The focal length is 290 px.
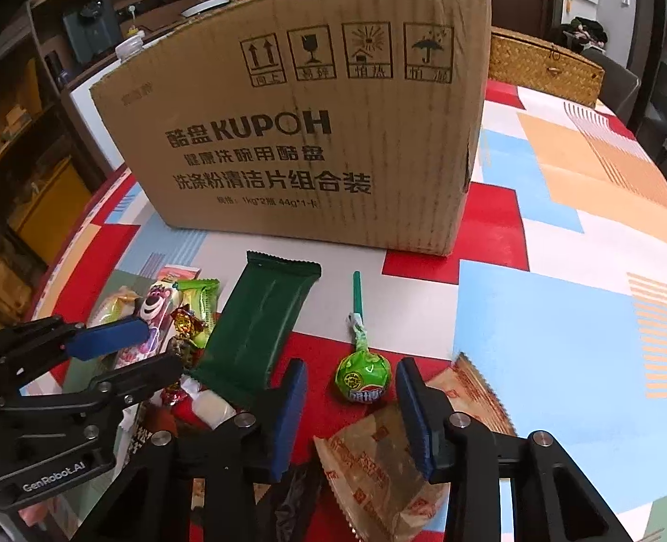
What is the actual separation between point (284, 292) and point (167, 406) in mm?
101

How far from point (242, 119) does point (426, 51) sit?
0.087 meters

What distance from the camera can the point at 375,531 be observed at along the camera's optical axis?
7.4cm

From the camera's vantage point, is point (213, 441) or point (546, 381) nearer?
point (213, 441)

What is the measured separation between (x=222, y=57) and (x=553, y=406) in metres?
0.232

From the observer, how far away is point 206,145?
0.139 metres

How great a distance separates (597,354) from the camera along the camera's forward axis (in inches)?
4.53

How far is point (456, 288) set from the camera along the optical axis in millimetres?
159

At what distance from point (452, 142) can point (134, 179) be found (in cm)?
41.1

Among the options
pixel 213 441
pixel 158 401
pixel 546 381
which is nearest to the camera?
pixel 213 441

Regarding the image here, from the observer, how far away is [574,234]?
0.166 m

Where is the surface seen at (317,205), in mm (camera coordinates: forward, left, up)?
(159, 9, 37)

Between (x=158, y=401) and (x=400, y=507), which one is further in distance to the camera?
(x=158, y=401)

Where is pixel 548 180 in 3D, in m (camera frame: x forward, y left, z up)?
(0.202, -0.194, 0.087)

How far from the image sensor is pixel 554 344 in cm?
12.7

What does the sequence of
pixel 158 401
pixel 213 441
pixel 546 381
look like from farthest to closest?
pixel 158 401 → pixel 546 381 → pixel 213 441

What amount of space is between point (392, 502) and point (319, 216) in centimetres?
14.8

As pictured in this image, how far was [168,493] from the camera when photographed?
4.6cm

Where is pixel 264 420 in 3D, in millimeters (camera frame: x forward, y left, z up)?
(77, 21, -44)

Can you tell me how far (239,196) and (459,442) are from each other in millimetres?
169

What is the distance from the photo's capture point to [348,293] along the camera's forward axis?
0.168 metres

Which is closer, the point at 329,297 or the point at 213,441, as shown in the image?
the point at 213,441

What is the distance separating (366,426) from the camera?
0.111 meters
